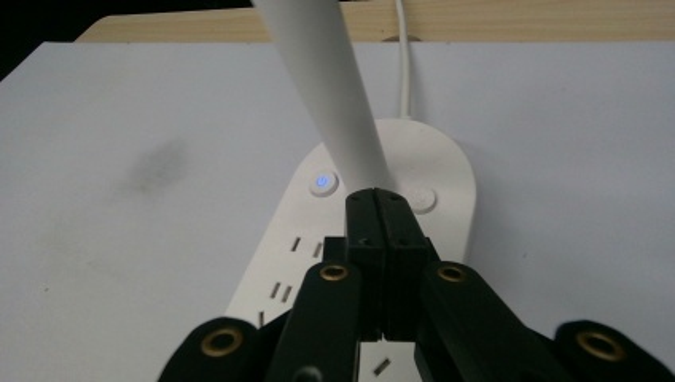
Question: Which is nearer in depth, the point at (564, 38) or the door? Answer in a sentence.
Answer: I'd need a view that shows the door, and this one doesn't.

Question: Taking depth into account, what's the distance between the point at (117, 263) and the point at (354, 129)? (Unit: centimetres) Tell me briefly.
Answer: About 21.2 centimeters apart.

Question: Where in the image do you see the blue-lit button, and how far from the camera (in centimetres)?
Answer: (323, 182), 18.4 centimeters

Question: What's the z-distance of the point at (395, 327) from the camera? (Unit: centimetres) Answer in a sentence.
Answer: I'd say 7.8 centimeters.

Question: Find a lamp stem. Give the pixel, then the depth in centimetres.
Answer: (325, 81), 10.5 centimeters

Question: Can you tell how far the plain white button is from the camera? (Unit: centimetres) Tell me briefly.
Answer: Looks like 16.3 centimeters.

